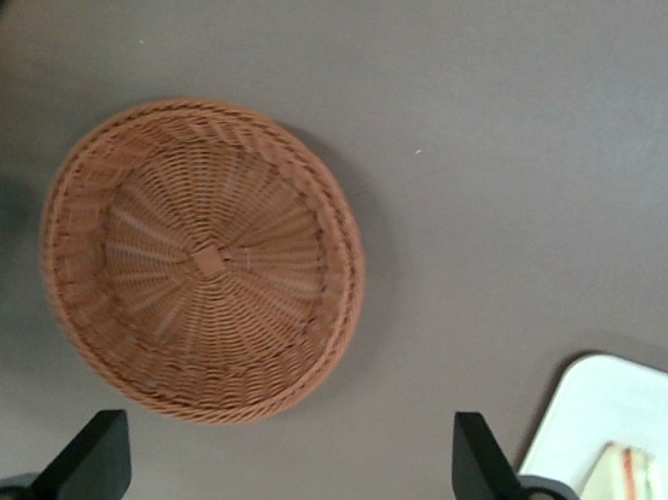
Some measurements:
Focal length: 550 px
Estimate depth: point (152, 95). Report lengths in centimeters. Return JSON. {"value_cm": 50.3}
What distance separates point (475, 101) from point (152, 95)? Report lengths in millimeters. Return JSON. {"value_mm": 289}
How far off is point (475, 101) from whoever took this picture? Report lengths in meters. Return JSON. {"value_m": 0.464}
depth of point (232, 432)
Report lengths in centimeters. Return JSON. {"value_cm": 57.5}
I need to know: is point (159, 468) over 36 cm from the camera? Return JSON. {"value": true}
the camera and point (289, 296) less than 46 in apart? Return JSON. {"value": true}
